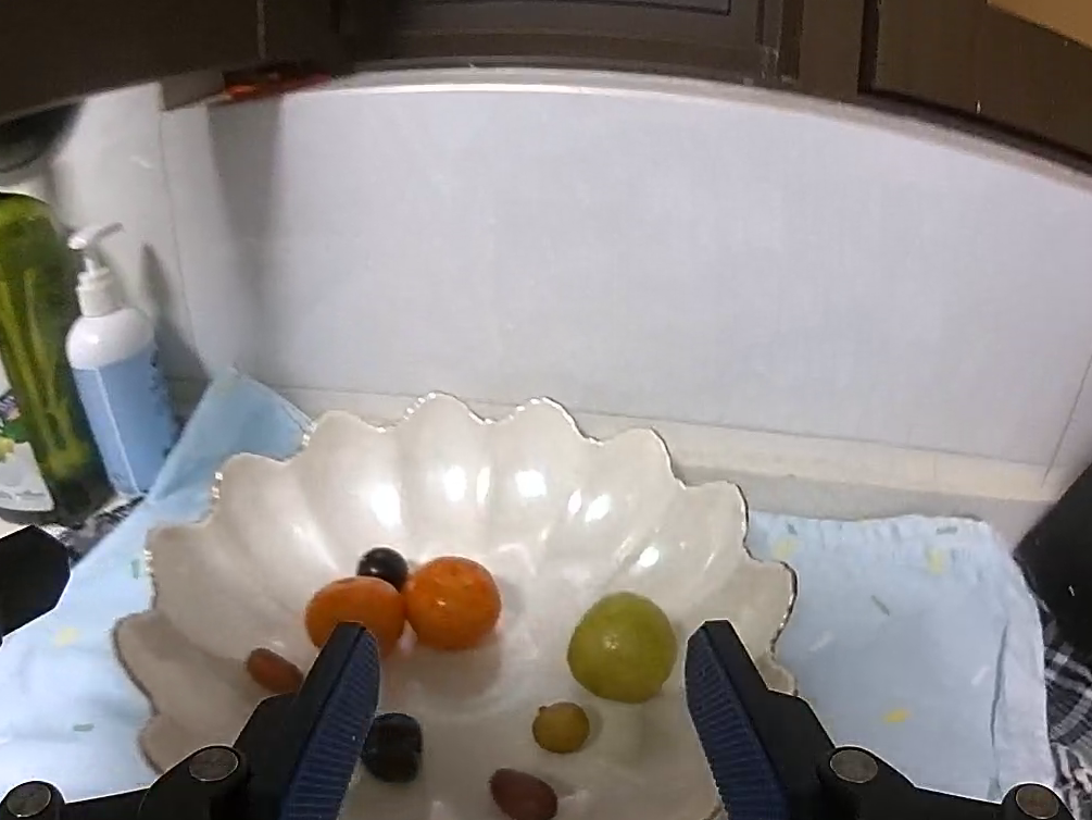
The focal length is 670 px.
In the actual world, the white scalloped bowl seen at [567, 517] is how far from the green fruit seen at [622, 648], in centimeters? Use a full sentence.
The Euclidean distance from the white scalloped bowl seen at [567, 517] to the green fruit seen at [622, 648] measures 11.0 cm.
Identify the one closer to the camera: the green fruit seen at [622, 648] or the white scalloped bowl. Use a full sentence.
In this photo, of the green fruit seen at [622, 648] and the white scalloped bowl, the one closer to the camera is the green fruit.
width of the green fruit seen at [622, 648], in centimeters? Use a full sentence.
A gripper closing on the green fruit seen at [622, 648] needs an opening of about 4.4 cm.
